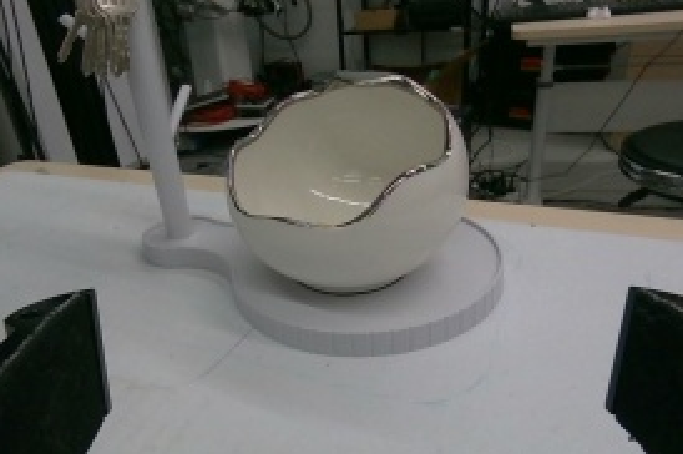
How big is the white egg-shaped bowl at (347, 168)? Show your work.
Physical size ≈ 12.3 cm
Opposite edges: (234, 226), (464, 149)
Size in pixels = √((464 − 234)² + (226 − 149)²) = 243 px
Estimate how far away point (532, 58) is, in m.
2.350
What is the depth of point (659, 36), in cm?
112.4
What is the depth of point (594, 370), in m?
0.253
